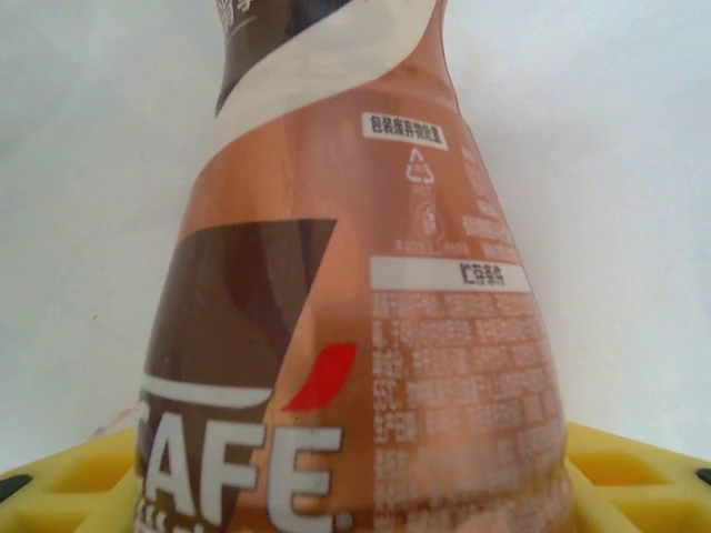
[request] Compute the norm of the vector from the surface at [46, 29] to the surface at [67, 139].
[reply] around 0.027 metres
[request] Which one is less deep in the scene, the surface at [174, 70] or the surface at [242, 79]?
[reply] the surface at [242, 79]
[request] Where along the depth axis is the surface at [549, 162], counting from the camera?
[reply] around 0.110 metres
[request] does the surface at [46, 29] exceed 0.05 metres in distance from the camera
[reply] yes
[request] So how far is the surface at [174, 70] from the surface at [682, 122]?
[reply] around 0.130 metres
[request] Depth of the surface at [381, 343] from the viewer?
[reply] around 0.048 metres
